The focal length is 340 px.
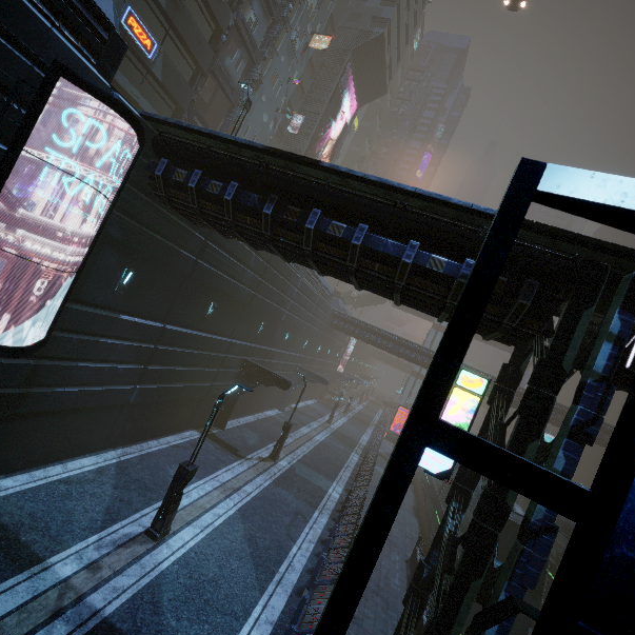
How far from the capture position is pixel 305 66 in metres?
40.8

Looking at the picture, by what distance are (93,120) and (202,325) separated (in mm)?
10065

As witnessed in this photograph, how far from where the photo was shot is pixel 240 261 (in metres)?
17.8

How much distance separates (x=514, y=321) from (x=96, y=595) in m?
12.1

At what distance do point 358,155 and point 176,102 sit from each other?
5887cm

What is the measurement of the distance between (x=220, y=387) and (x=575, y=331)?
60.9ft

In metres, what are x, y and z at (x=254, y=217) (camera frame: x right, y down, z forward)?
(-1.84, -2.90, 9.78)

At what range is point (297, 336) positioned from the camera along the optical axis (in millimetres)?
31512

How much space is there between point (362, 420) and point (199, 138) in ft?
150

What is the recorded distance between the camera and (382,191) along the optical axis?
8398 millimetres

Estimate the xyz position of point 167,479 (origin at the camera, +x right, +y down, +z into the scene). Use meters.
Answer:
(-6.40, 6.94, 14.27)

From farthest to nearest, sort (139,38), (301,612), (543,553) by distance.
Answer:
1. (139,38)
2. (301,612)
3. (543,553)

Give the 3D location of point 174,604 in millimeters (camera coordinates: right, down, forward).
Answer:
(-3861, 7735, 8953)

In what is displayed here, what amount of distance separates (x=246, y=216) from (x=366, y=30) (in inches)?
1812

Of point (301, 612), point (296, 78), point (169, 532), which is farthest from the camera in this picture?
point (296, 78)

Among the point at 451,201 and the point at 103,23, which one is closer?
the point at 451,201

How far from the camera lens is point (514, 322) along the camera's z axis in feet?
25.3

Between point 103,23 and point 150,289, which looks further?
point 150,289

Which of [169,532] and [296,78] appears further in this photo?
[296,78]

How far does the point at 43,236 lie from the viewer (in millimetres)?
8993

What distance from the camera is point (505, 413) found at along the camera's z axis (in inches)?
371

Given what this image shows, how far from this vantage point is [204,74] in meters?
23.6

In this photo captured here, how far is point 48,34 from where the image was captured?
7.38 meters
